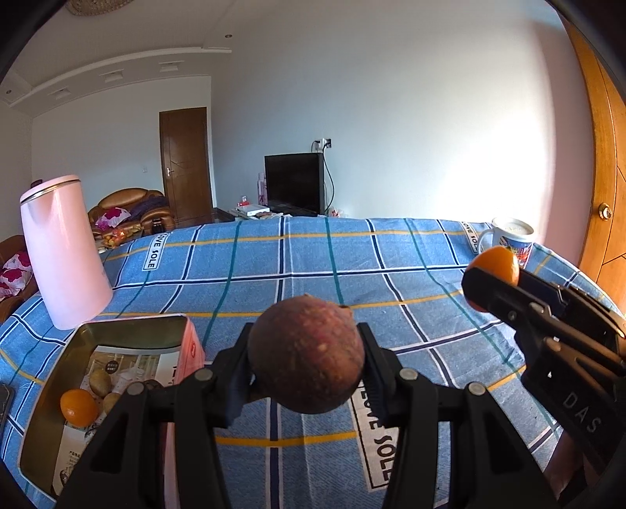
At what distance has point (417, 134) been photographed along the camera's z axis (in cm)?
104.8

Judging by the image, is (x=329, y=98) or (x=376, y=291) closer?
(x=376, y=291)

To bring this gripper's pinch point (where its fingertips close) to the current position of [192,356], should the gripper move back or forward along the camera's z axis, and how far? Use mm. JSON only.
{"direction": "forward", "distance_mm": 41}

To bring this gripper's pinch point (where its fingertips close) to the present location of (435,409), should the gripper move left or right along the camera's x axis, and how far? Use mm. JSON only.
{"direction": "right", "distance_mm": 40}

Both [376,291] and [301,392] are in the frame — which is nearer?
[301,392]

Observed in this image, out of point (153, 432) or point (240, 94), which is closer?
point (153, 432)

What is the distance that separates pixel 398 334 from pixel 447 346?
5.7 cm

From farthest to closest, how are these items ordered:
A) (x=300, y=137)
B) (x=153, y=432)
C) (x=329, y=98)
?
1. (x=300, y=137)
2. (x=329, y=98)
3. (x=153, y=432)

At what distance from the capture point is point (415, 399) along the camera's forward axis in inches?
2.44

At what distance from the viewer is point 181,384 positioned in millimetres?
67

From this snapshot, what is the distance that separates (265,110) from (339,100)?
43.29 inches

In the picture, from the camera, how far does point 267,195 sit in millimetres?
2296

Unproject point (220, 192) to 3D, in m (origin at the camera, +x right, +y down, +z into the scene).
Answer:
(-1.496, -1.315, 3.840)

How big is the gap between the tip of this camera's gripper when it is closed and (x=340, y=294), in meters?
0.18

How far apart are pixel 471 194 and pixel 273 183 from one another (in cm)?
157.2

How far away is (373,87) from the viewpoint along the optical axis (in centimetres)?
111.1

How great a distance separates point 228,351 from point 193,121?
459.2 centimetres

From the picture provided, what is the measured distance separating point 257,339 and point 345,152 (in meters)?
1.65

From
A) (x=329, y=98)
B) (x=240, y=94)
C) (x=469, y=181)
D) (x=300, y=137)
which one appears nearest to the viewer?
(x=469, y=181)

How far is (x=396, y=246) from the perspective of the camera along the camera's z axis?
1.272 feet

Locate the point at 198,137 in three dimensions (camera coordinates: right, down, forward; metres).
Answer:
(-1.926, -2.319, 3.491)

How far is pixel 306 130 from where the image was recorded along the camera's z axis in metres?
1.73

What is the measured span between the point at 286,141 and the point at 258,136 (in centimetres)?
59.1

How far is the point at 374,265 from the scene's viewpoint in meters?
0.36

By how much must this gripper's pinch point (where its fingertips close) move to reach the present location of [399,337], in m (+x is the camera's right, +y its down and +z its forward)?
(0.098, 0.038, 0.101)

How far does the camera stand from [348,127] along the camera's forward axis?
1.40m

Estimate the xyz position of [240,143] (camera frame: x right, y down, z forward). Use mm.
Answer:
(-859, -1626, 2736)
